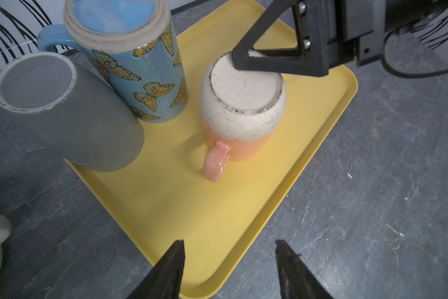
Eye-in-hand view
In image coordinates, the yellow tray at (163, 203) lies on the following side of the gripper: left.
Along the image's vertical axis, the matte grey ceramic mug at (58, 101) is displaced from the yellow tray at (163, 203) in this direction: up.
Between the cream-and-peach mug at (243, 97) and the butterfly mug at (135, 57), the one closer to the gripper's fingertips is the cream-and-peach mug.
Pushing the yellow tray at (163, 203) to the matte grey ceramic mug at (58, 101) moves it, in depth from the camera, closer
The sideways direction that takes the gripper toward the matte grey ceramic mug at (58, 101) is left.
